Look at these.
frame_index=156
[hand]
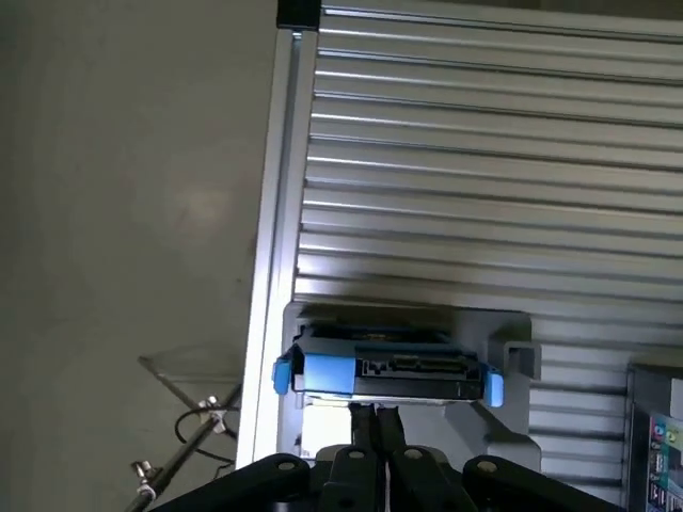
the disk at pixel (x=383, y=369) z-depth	21.6 cm.
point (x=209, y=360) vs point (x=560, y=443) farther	Point (x=209, y=360).
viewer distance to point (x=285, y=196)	38.0 cm.
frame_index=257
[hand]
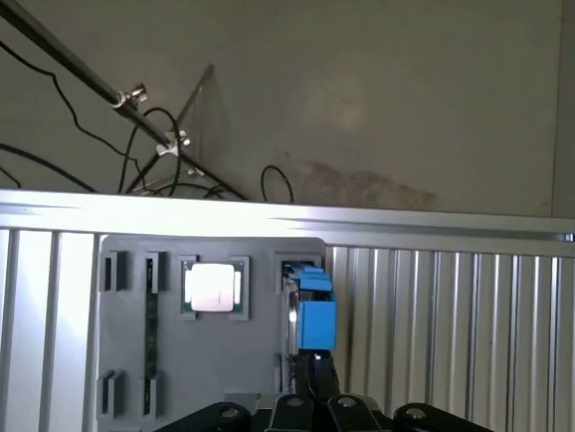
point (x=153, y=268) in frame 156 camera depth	122.4 cm.
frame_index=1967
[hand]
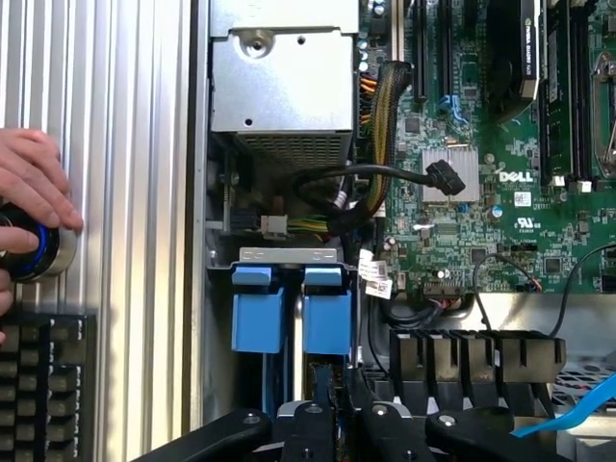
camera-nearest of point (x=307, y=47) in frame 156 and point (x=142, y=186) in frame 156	Point (x=307, y=47) in frame 156.
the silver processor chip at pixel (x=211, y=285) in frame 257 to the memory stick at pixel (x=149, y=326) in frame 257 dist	6.4 cm.
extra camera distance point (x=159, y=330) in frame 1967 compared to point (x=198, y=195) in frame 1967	17.4 cm.
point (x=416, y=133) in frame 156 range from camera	37.8 cm.
